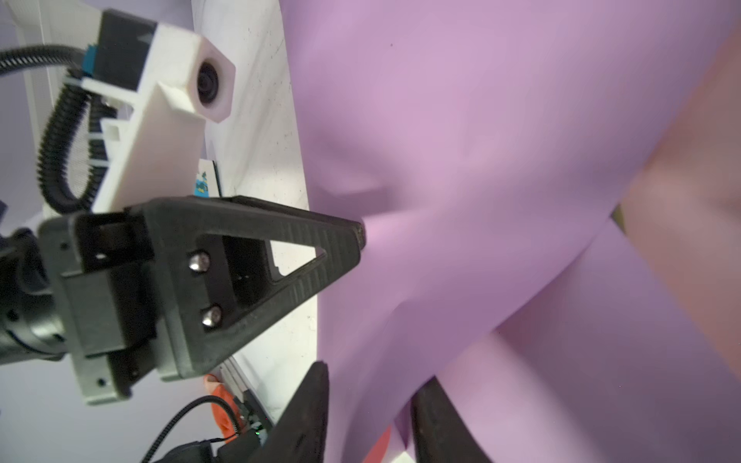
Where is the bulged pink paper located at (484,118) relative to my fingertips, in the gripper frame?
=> You'd move 4.0 centimeters right, 7.9 centimeters up and 2.8 centimeters forward.
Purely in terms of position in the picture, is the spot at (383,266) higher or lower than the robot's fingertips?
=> The spot at (383,266) is higher in the picture.
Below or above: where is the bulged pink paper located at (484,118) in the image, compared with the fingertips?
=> The bulged pink paper located at (484,118) appears above the fingertips in the image.
